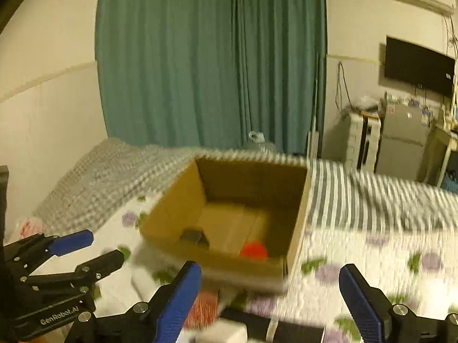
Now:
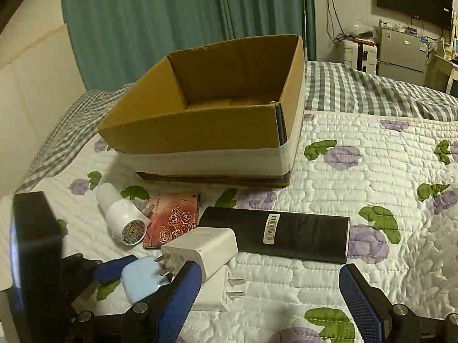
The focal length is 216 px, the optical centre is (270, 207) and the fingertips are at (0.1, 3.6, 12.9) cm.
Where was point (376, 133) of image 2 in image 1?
[360, 250]
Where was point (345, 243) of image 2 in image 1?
out of view
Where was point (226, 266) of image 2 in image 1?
out of view
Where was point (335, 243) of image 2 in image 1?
[313, 342]
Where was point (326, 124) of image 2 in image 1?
[320, 242]
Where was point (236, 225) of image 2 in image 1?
[247, 322]
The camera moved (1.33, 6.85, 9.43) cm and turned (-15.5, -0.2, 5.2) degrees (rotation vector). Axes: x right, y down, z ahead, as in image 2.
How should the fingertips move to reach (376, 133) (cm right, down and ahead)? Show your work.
Match in image 1: (360, 250)
Lens distortion: too large to triangulate
Depth ≈ 26.1 cm
Right of the camera ≈ 14.7 cm
Down from the camera ≈ -10.3 cm
From the fingertips = (right, down, depth) - fingertips = (14.7, -10.3, 26.1) - (0.1, 3.6, 12.9) = (14.6, -13.9, 13.2) cm
If I closed now, would that point be between the fingertips? no
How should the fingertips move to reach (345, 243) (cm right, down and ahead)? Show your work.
Match in image 1: out of view, so can't triangulate
Depth ≈ 16.6 cm
Right of the camera ≈ 6.1 cm
Down from the camera ≈ 3.0 cm
From the fingertips = (right, down, depth) - fingertips = (6.1, 3.0, 16.6) - (0.1, 3.6, 12.9) = (6.0, -0.6, 3.7) cm
If I closed now, would that point be between the fingertips? no
